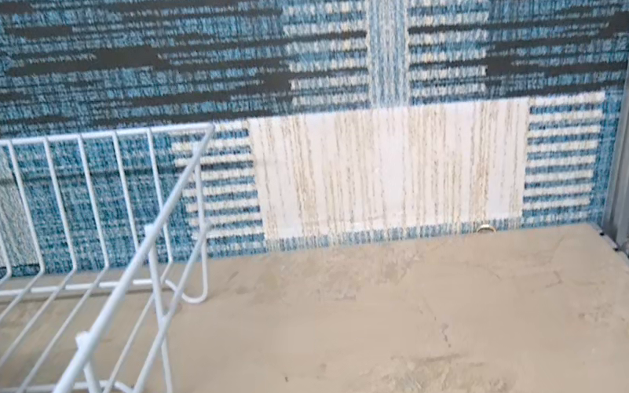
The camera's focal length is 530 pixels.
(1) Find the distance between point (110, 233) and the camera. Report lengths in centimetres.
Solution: about 52.4 centimetres
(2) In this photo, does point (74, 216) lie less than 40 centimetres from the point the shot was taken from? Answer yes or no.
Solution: no
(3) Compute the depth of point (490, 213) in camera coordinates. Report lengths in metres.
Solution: about 0.512 metres
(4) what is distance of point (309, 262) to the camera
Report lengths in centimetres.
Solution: about 46.2 centimetres
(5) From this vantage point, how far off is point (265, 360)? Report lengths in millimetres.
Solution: about 352 millimetres
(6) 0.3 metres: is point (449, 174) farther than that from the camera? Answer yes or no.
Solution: yes
